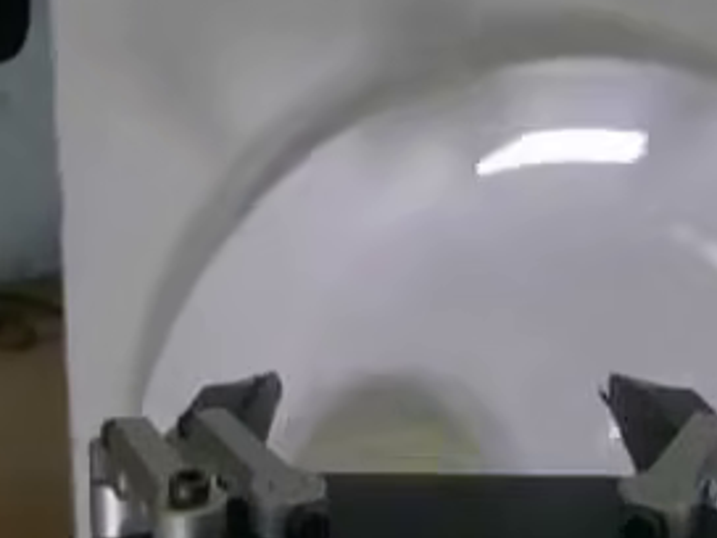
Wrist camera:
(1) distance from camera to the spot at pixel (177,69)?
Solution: 13.0 inches
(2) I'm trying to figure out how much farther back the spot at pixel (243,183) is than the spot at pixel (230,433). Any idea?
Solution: 6.0 inches
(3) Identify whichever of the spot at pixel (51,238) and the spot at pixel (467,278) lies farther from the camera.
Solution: the spot at pixel (51,238)
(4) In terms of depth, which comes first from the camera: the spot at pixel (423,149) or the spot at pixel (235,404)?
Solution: the spot at pixel (235,404)
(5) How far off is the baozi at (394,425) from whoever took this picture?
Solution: 12.8 inches
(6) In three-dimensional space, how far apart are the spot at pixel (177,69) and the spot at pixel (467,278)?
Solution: 5.4 inches
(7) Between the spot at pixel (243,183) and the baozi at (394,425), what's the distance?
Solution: 4.2 inches
